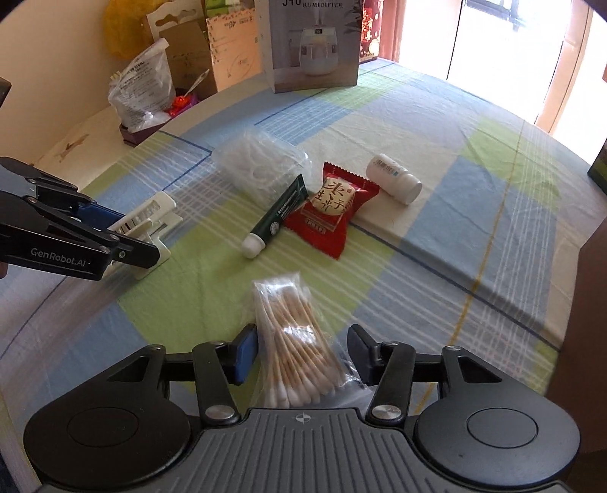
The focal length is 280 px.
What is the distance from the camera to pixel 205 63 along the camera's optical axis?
0.806 meters

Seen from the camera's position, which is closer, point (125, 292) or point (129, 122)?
point (125, 292)

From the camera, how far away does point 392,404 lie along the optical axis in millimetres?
61

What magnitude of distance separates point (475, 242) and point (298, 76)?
12.56 inches

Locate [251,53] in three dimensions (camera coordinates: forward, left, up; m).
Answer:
(0.953, 0.216, 0.889)

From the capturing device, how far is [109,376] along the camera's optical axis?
64mm

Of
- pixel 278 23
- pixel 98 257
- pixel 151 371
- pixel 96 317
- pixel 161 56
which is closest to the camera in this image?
pixel 151 371

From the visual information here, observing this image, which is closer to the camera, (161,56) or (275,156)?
(275,156)

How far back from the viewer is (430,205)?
0.761 ft

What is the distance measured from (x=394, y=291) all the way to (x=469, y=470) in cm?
15.8

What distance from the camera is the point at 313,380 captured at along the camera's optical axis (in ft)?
0.409

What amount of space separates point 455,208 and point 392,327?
13.4 cm

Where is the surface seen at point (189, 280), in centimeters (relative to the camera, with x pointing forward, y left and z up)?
(19.5, 8.2, -1.3)

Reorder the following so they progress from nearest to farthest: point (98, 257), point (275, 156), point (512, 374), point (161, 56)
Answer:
point (98, 257), point (512, 374), point (275, 156), point (161, 56)

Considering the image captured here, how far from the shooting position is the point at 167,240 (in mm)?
216

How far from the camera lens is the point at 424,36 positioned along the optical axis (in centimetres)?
99.6

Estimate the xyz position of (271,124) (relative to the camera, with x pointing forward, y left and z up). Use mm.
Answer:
(308, 37, 164)

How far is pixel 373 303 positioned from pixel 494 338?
0.095 metres

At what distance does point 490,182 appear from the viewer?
253 millimetres

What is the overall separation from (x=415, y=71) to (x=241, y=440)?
61.9cm

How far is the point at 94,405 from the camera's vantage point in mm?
49

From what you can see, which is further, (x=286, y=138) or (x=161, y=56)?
(x=161, y=56)

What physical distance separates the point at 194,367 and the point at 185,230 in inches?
6.61
